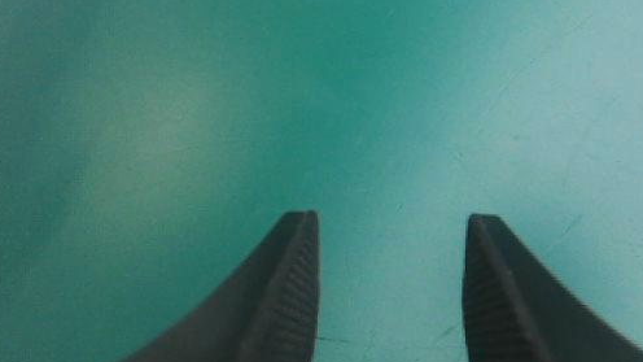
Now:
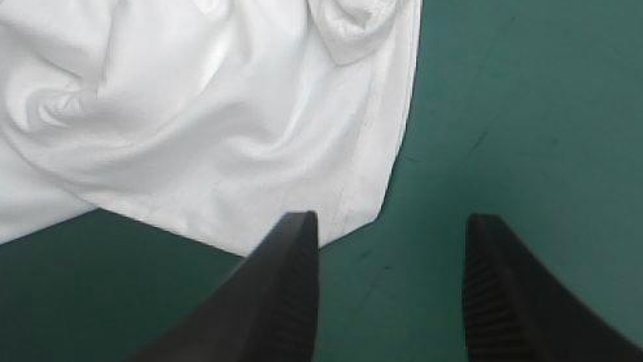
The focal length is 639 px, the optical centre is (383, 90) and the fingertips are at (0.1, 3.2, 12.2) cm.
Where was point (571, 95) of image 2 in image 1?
out of view
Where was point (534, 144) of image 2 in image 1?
[632, 232]
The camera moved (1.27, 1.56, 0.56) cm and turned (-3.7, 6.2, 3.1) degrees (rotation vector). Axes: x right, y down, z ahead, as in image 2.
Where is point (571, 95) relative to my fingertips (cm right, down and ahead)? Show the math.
Same point in image 1: out of view, so can't triangulate
Estimated depth ≈ 32.3 cm
Right of the camera = (x − centre x) × depth ÷ focal length = (571 − 383) × 32.3 ÷ 639 = 9.5 cm
Down from the camera = (y − centre y) × depth ÷ focal length = (95 − 90) × 32.3 ÷ 639 = 0.3 cm
Offset = (right, down, depth) − fingertips = (9.5, 0.3, 32.3) − (0.1, 3.2, 12.2) = (9.4, -2.9, 20.1) cm
Would the fingertips close on that exact spot? no
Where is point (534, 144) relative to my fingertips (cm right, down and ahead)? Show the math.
Same point in image 1: (632, 232)
Lens distortion: small
Corrected for the turn = (632, 232) rotated by (3.7, -6.2, -3.1) degrees = (559, 174)
Disparity in y = 174 − 144 = 30 px
Pixels from centre = 174 − 90 = 84 px
Depth = (focal length × move down − pixels from centre × move ahead) ÷ disparity = (639 × 1.56 − 84 × 0.56) ÷ 30 = (996.84 − 47.04) ÷ 30 = 949.8 ÷ 30 = 31.7 cm
Right of the camera = (x − centre x) × depth ÷ focal length = (534 − 383) × 31.7 ÷ 639 = 7.5 cm
Down from the camera = (y − centre y) × depth ÷ focal length = (144 − 90) × 31.7 ÷ 639 = 2.7 cm
Offset = (right, down, depth) − fingertips = (7.5, 2.7, 31.7) − (0.1, 3.2, 12.2) = (7.4, -0.5, 19.5) cm
Would the fingertips close on that exact spot? no
